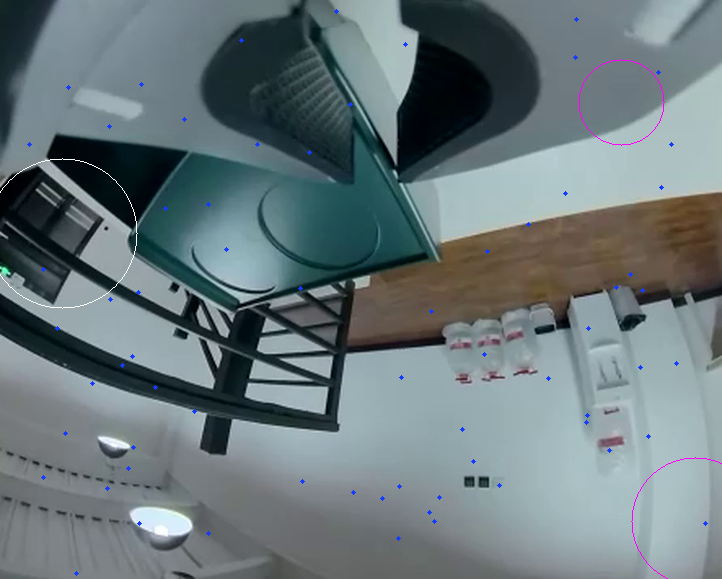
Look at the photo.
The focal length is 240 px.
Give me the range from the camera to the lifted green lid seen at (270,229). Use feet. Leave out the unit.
0.5
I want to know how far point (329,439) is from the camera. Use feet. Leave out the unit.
7.5
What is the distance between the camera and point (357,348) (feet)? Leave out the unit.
8.7
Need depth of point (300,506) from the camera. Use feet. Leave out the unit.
6.7
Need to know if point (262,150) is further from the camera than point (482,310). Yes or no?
no
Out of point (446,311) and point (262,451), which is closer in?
point (446,311)
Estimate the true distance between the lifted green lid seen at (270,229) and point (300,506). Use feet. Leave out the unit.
10.0
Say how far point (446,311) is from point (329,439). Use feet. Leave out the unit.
5.7
